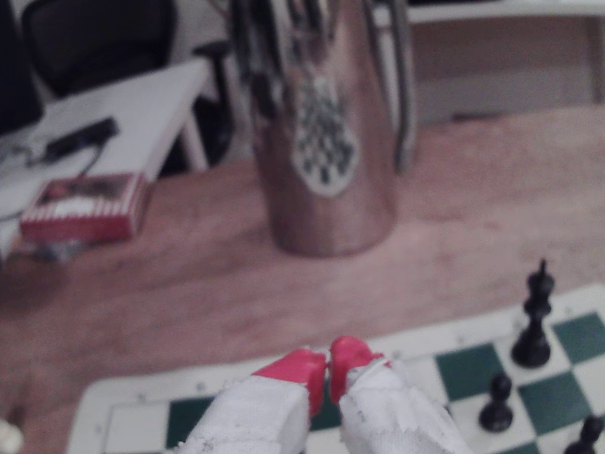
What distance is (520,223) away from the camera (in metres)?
0.39

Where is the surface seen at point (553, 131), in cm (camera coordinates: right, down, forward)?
(27.3, -10.6, 53.1)

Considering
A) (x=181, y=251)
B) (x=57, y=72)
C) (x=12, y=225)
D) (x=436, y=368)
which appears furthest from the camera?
(x=57, y=72)

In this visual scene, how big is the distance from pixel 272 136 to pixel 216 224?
13.1 cm

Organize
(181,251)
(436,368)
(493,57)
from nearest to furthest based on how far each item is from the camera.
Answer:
(436,368) < (181,251) < (493,57)

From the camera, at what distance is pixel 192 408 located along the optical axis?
0.28 meters

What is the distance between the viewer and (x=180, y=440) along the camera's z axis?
10.48 inches

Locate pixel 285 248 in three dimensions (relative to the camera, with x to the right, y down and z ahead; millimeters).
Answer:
(-13, 16, 407)

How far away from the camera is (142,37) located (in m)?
1.71

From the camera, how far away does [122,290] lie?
0.40 metres

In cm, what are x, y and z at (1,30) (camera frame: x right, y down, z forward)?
(-36.6, -24.8, 54.2)

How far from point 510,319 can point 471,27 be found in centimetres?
195.8

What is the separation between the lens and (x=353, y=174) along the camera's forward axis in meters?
0.37

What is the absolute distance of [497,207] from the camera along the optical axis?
1.359 ft

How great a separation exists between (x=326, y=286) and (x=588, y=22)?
2.20m

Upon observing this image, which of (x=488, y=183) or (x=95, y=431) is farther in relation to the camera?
(x=488, y=183)

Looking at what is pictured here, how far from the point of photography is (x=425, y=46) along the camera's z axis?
6.630ft

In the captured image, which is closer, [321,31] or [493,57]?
[321,31]

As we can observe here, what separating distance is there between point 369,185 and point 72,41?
165.4 centimetres

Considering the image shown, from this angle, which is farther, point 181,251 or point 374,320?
point 181,251

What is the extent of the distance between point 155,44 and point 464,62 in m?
1.19

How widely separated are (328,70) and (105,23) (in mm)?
1612

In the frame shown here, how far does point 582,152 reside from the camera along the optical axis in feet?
1.58
